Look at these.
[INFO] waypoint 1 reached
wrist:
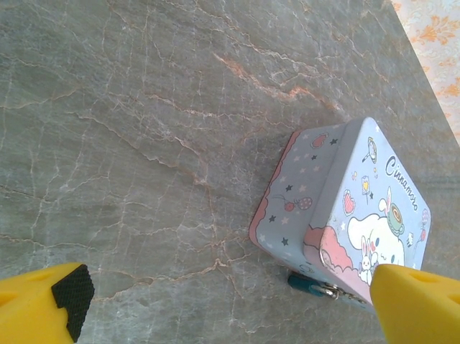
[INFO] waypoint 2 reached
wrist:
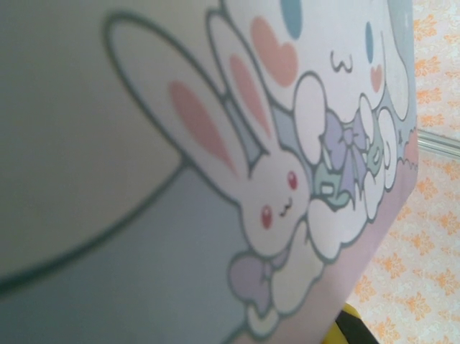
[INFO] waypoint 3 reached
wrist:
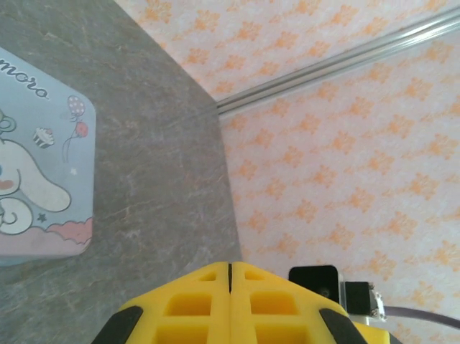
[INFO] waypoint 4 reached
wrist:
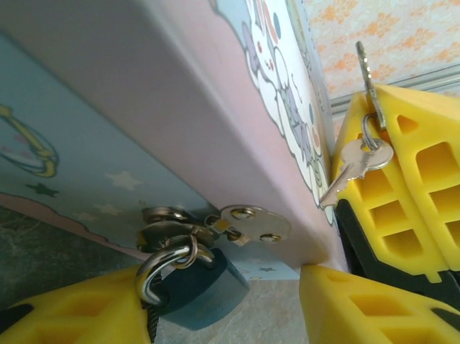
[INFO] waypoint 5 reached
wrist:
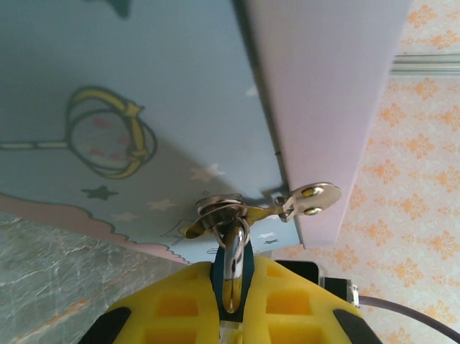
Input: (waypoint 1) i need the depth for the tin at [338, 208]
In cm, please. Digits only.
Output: 19.8
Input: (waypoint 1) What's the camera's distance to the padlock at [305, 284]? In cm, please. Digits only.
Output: 26.1
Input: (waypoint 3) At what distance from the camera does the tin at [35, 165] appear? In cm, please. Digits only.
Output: 17.9
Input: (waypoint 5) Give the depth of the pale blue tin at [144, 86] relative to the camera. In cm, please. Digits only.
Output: 3.8
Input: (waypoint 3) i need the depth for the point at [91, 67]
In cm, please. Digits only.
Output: 35.8
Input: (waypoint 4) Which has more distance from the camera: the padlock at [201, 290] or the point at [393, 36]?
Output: point at [393, 36]
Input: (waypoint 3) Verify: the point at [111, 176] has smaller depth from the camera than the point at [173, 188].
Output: yep
